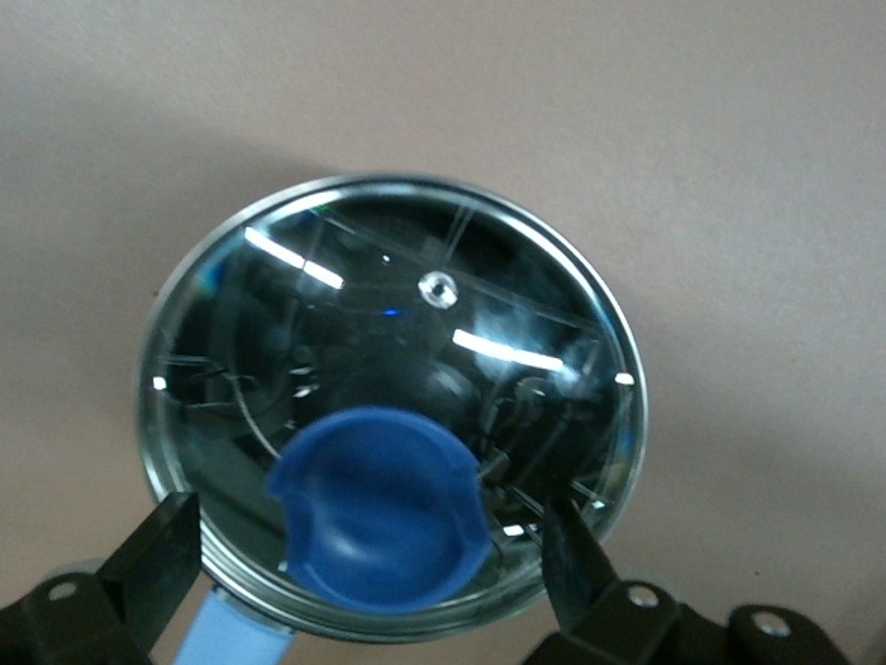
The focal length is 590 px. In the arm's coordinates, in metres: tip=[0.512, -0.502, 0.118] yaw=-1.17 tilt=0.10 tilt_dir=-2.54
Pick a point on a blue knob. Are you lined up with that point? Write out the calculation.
Blue knob: at (382, 507)
Where the gripper would land: (372, 530)
Offset right in the picture ≈ 0.003 m
Offset up in the picture ≈ 0.013 m
Picture right, in the arm's axes = (cos(yaw), sin(yaw)) = (cos(-1.17), sin(-1.17)) = (0.390, -0.921)
Picture up, in the arm's axes = (-sin(yaw), cos(yaw)) = (0.921, 0.390)
Move = offset right * picture right + offset up * picture up = 0.003 * (0.390, -0.921) + 0.013 * (0.921, 0.390) = (0.013, 0.002) m
Target = tip + move = (0.512, -0.502) + (0.013, 0.002) = (0.525, -0.500) m
Distance to move = sqrt(0.013^2 + 0.002^2) = 0.013 m
Lined up (within 0.02 m)? 0.013 < 0.02, so yes
